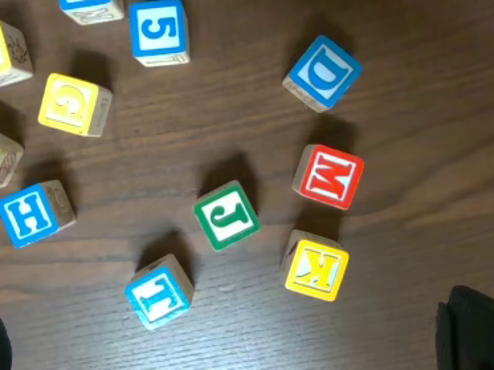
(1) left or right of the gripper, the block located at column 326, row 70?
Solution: The answer is right.
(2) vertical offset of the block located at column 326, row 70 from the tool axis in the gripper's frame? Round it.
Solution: It's 3 cm up in the gripper's frame.
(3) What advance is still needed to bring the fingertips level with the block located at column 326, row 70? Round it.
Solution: 17 cm forward.
